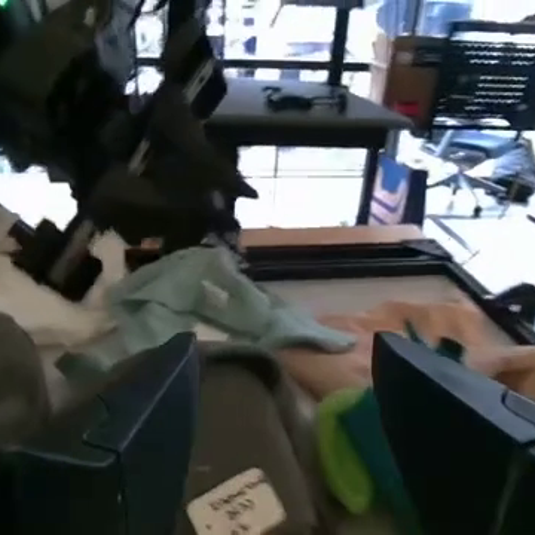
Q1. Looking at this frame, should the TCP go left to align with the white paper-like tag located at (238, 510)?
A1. yes

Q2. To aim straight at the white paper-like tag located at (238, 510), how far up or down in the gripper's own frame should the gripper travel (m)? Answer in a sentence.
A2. Go 0.178 metres down.

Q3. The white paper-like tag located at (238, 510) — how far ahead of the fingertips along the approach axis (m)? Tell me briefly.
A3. Approx. 0.122 metres.

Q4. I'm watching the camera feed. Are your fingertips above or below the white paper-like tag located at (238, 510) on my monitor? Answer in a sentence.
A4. The fingertips appear above the white paper-like tag located at (238, 510) in the photo.

